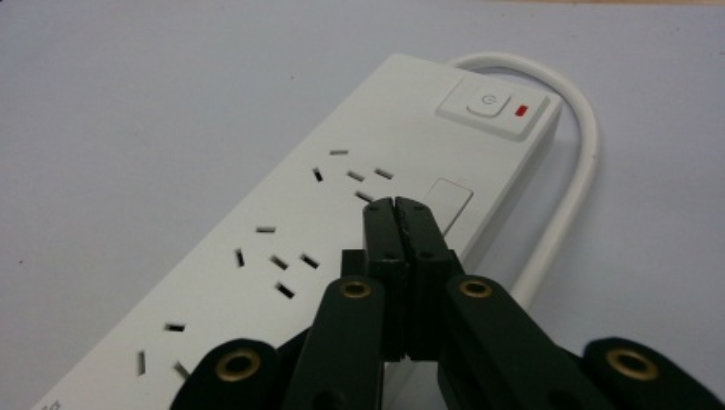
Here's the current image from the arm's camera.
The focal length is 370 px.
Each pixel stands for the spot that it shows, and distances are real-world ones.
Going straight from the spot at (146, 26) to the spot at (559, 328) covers 38 cm.
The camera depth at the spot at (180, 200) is 19 cm.
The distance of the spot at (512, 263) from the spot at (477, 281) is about 7 cm.
